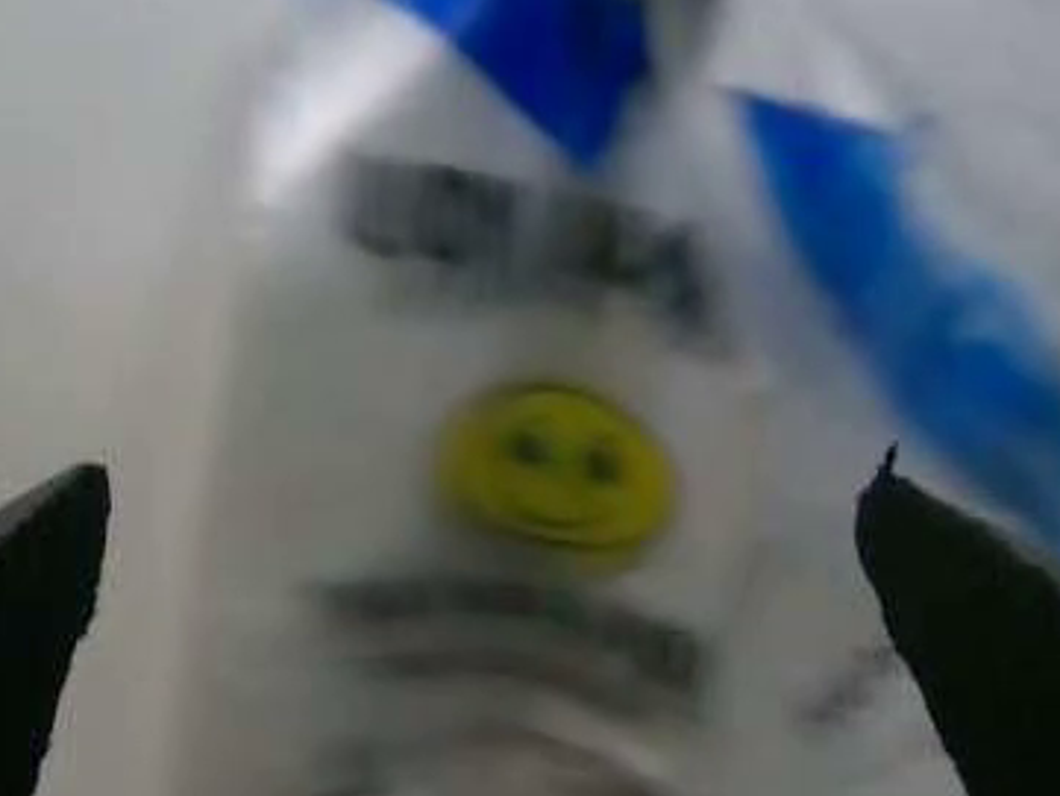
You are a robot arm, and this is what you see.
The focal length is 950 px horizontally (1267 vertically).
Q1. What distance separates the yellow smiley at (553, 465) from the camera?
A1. Roughly 0.462 m

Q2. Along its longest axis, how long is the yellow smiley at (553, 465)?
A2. Roughly 0.116 m

